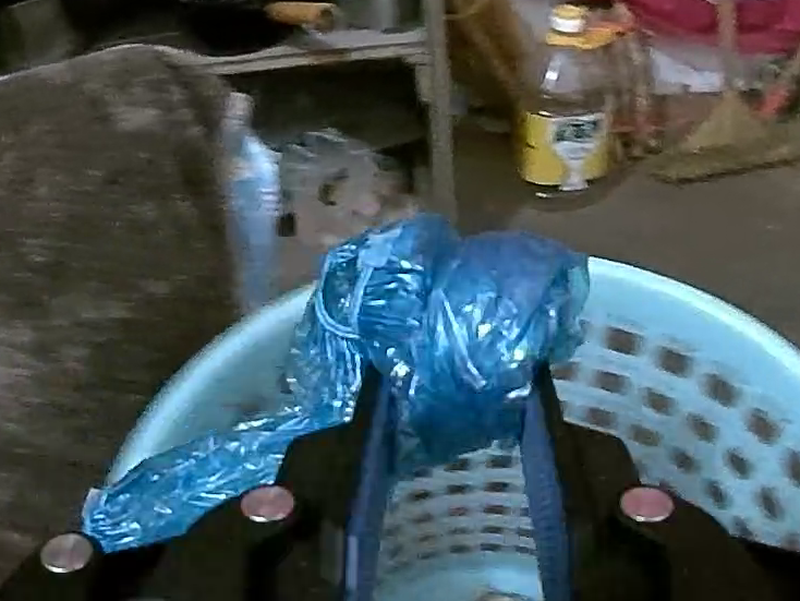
**Sliding the bottle seen at 566,120 straight sideways out of the frame, which way is the shorter trip, right or left?
a. left
b. right**
b

**If the left and right halves of the photo were swapped, would the bottle seen at 566,120 end up in the left half?
a. yes
b. no**
a

